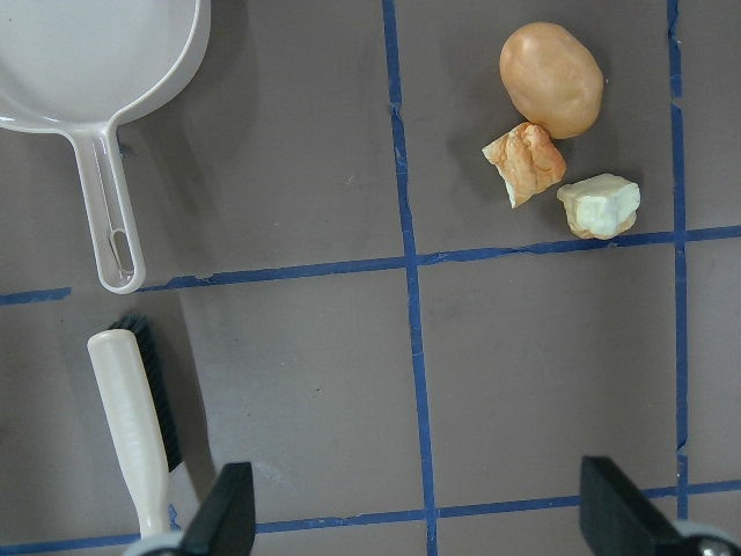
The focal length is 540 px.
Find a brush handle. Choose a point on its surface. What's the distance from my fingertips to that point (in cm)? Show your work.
Where the fingertips would meet: pixel (412, 473), depth ≈ 16.0 cm
Brush handle: pixel (114, 350), depth ≈ 43.6 cm
Forward = object depth − fingertip depth = 43.6 − 16.0 = 27.6 cm
Right of the fingertips ≈ -22.1 cm
Down from the fingertips ≈ 0.0 cm
Straight-line distance = √(forward² + right² + down²) = √(27.6² + (-22.1)² + 0.0²) = 35.4 cm
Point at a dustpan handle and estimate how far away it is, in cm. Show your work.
Position in the image: (117, 248)
Edges: (91, 129), (126, 292)
Size in pixels = √((126 − 91)² + (292 − 129)²) = 167 px
Physical size ≈ 12.7 cm
Depth = focal length × physical size ÷ size in pixels = 540 × 12.7 ÷ 167 = 41.1 cm
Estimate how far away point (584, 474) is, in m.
0.14
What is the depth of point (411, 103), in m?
0.46
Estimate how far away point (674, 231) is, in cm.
47.4
